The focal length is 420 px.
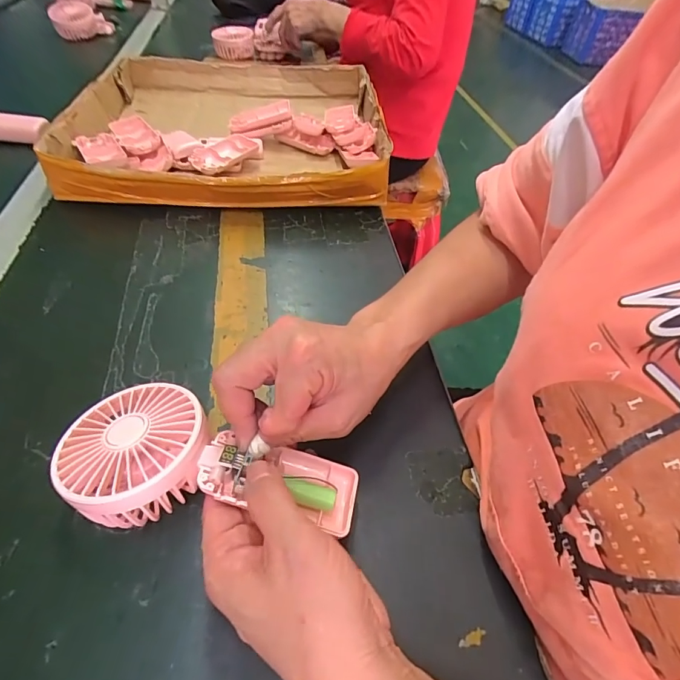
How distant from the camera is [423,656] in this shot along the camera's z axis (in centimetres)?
23.1

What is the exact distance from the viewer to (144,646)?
0.748 feet

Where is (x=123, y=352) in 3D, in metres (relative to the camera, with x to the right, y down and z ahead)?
(-0.188, 0.011, 0.364)

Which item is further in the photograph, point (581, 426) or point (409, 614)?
point (409, 614)

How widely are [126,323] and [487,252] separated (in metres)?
0.32

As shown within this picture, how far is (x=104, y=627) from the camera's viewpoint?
0.23 metres

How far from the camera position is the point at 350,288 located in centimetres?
43.8

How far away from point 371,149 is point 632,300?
502mm

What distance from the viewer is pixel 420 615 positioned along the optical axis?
0.25m

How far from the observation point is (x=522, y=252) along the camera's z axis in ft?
1.04

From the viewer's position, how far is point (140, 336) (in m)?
0.38

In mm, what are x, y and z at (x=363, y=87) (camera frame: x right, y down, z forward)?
(37, -396, 656)

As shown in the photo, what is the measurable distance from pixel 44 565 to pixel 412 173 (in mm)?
981

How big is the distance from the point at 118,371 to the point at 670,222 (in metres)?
0.37

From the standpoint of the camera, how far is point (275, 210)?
20.19 inches

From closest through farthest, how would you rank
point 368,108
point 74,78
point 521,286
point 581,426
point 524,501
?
1. point 581,426
2. point 524,501
3. point 521,286
4. point 368,108
5. point 74,78

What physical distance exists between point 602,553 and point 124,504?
9.16 inches

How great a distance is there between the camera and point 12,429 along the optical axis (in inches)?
12.32

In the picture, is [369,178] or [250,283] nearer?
[250,283]

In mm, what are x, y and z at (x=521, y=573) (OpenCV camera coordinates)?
(96, 124, 222)

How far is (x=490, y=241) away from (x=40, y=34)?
116.7 cm

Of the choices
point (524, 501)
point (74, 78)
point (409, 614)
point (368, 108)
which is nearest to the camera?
point (524, 501)

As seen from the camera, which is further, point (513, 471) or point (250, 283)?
point (250, 283)
